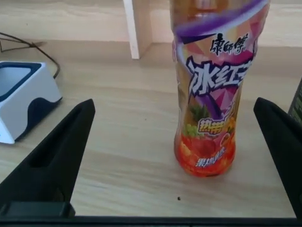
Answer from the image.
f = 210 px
Depth check: is the surface at (128, 68) in front of the bottle at (209, 95) from the camera's point of view? Return a boolean.
=> False
Calculate the distance from the surface at (128, 68) to the bottle at (209, 95). Roughly is fine.
=> Approx. 0.30 m.
In three-dimensional space, how far apart are the surface at (108, 153) and the surface at (289, 100)? Roughly is fine.
=> Approx. 0.27 m.
Say how much deeper the surface at (85, 204) sits than the surface at (261, 15). Roughly is fine.
=> Approx. 0.10 m.
